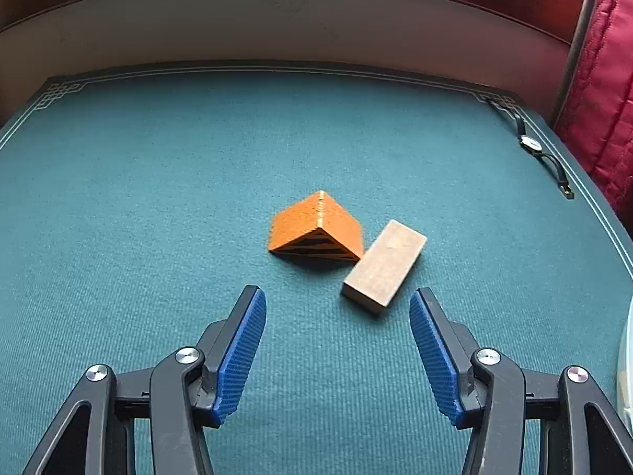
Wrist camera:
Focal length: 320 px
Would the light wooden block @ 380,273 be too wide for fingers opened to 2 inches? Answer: Nope
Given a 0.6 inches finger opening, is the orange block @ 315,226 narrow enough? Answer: Nope
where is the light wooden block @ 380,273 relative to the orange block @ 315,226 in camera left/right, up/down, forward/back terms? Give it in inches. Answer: Right: 1.4 inches, down: 1.0 inches and forward: 0.0 inches
